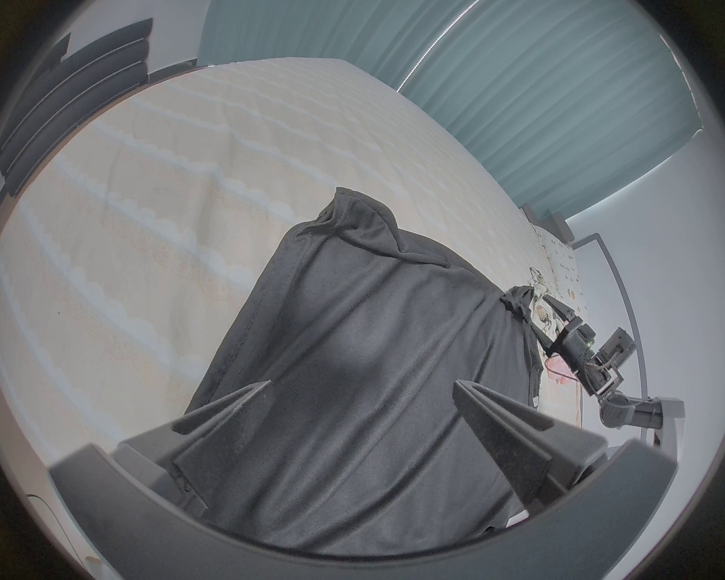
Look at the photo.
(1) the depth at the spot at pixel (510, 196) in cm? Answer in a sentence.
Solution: The spot at pixel (510, 196) sits about 126.3 cm away.
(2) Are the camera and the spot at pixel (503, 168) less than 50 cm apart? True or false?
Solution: False
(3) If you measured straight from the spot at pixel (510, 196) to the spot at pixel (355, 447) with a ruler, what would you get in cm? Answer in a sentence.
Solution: The distance is about 189.0 cm.
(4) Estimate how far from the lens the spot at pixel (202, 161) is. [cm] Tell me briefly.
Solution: Around 14.4 cm.
